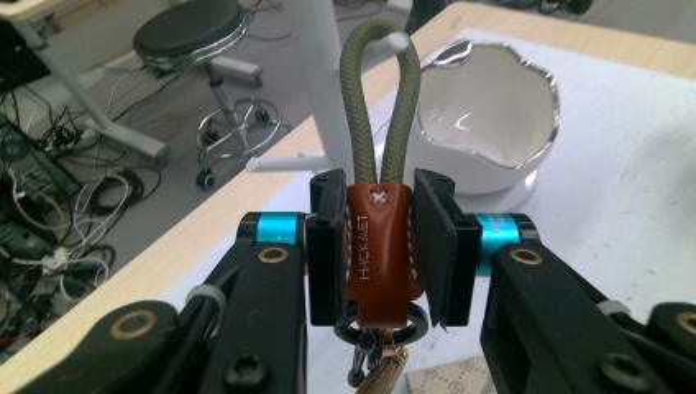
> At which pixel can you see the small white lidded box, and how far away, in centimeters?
I'd need a view that shows the small white lidded box, and this one doesn't.
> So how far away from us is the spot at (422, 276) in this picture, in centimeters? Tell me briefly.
The camera is separated from the spot at (422, 276) by 9.7 cm.
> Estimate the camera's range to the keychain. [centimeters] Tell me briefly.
In this image, the depth of the keychain is roughly 9.8 cm.
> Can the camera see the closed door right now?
no
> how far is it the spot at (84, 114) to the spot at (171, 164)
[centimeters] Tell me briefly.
The estimated distance from the spot at (171, 164) to the spot at (84, 114) is 60.6 cm.
